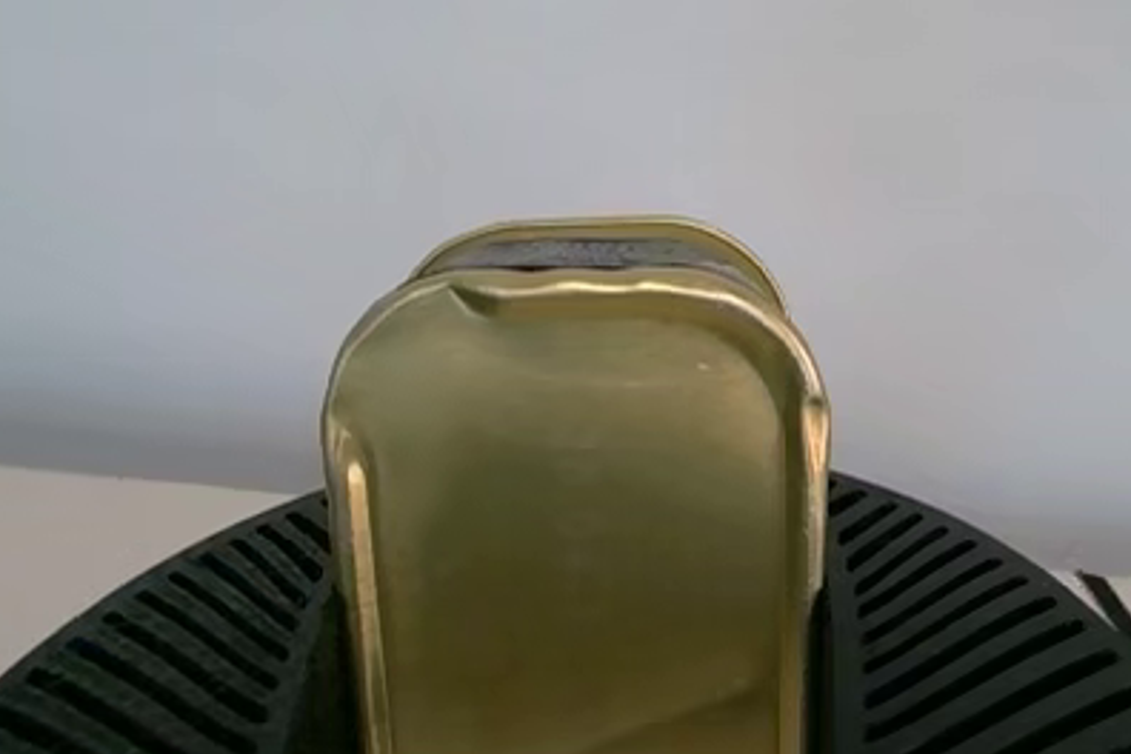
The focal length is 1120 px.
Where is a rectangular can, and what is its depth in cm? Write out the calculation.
Position in the image: (578, 415)
Endpoints: (352, 652), (803, 652)
Apparent span = 803 - 352 = 451 px
True span ≈ 4.4 cm
Depth = focal length * true span / apparent span = 1120 * 4.4 / 451 = 10.9 cm
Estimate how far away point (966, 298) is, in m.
0.591
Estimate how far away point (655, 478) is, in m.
0.105
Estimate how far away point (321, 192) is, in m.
0.437
